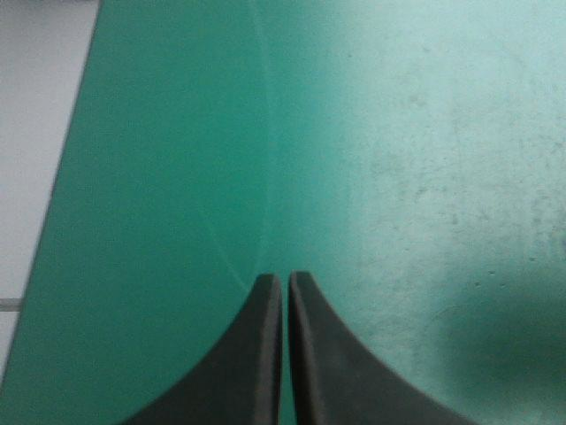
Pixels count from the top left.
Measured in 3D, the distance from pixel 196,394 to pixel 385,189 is 30.0 centimetres.
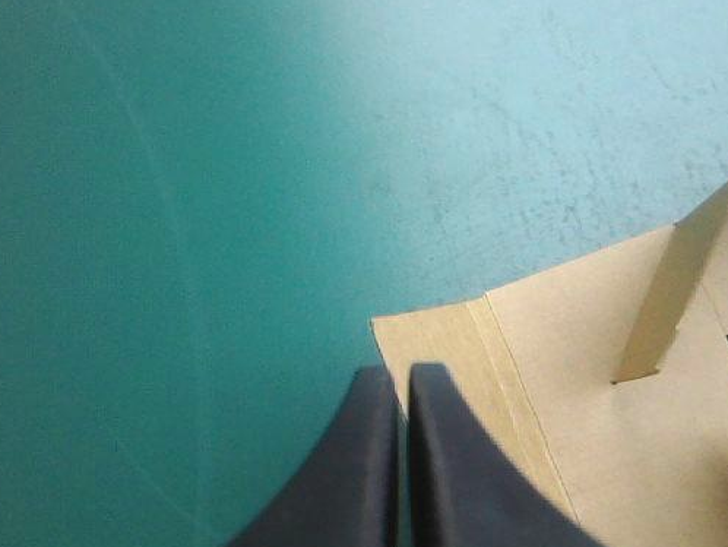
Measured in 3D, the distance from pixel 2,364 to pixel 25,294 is 4.2 centimetres.
